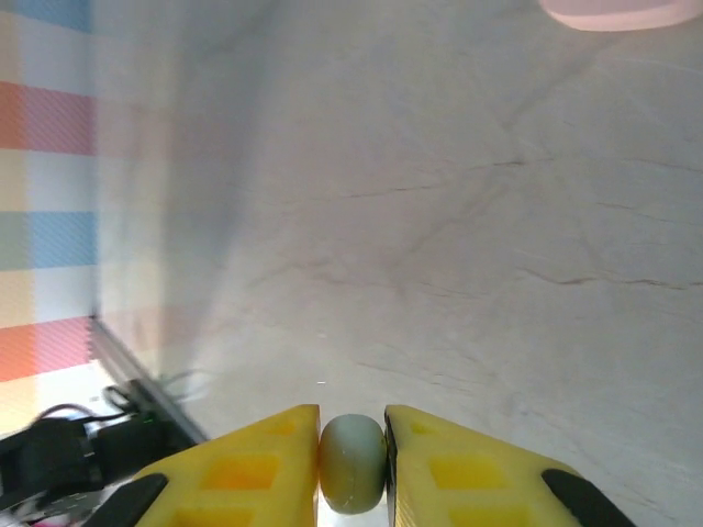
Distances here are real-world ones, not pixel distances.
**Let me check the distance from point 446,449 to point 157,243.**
Approximately 18.2 in.

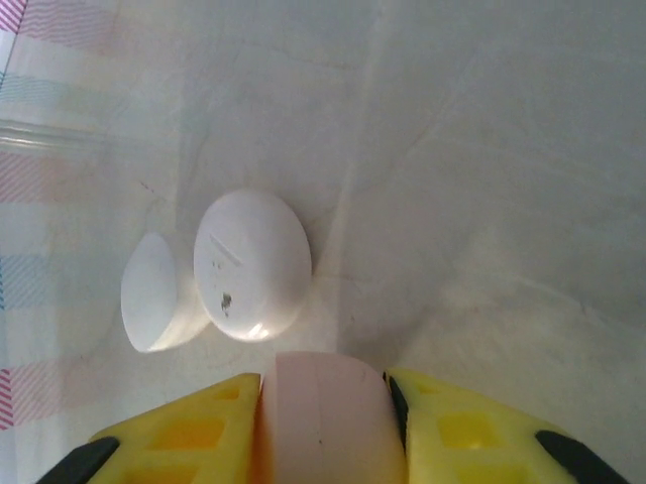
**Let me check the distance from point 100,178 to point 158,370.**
Approximately 5.4 in.

